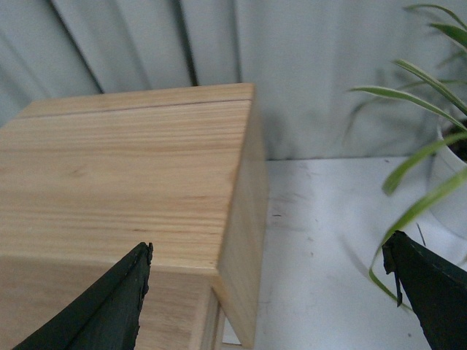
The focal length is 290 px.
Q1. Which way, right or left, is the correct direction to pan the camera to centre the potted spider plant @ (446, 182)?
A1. right

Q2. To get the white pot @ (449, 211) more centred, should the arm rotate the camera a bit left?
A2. no

